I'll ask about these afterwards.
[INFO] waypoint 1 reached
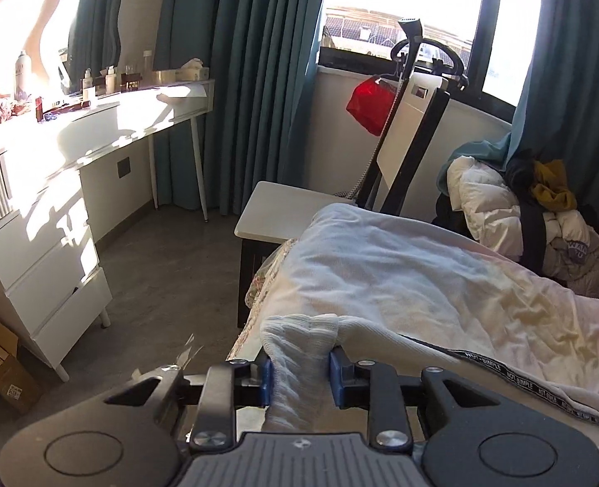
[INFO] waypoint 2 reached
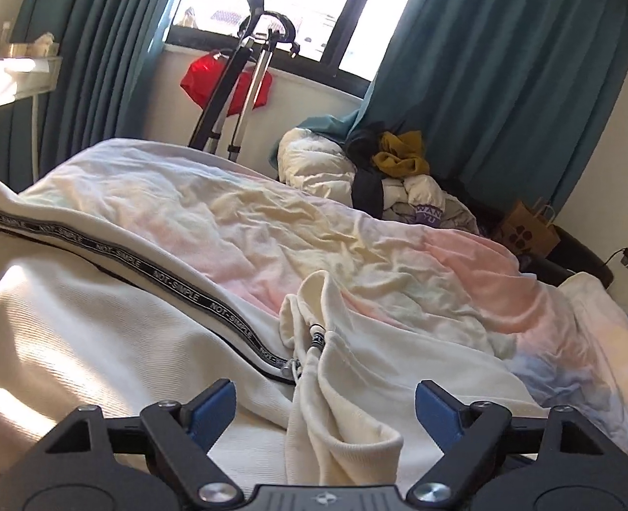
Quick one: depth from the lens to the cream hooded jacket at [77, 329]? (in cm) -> The camera is 19.9 centimetres from the cream hooded jacket at [77, 329].
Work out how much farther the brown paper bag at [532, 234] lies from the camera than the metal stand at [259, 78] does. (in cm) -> 30.2 centimetres more distance.
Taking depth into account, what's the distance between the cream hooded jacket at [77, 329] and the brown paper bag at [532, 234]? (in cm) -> Somewhere around 188.6 centimetres.
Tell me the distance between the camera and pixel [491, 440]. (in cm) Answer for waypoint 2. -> Close to 7.2 centimetres.
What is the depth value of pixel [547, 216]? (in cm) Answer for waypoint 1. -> It's 90.3 centimetres away.
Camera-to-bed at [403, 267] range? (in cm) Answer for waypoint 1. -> About 43.1 centimetres from the camera.
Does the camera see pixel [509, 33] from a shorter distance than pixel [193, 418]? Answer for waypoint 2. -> no
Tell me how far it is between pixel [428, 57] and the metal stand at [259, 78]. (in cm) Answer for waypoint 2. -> Close to 76.7 centimetres.
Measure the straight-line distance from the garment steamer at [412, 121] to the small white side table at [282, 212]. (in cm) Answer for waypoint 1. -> That's roughly 51.8 centimetres.
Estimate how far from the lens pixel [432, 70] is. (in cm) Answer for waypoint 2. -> Its depth is about 148.0 centimetres.
